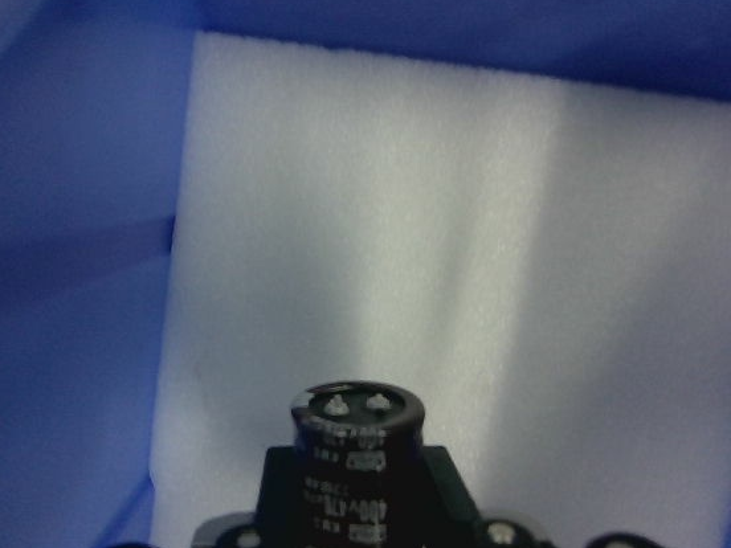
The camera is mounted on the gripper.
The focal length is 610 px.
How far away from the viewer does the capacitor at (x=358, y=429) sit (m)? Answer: ~0.142 m
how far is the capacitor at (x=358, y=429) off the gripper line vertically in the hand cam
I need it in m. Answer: Up: 0.021 m
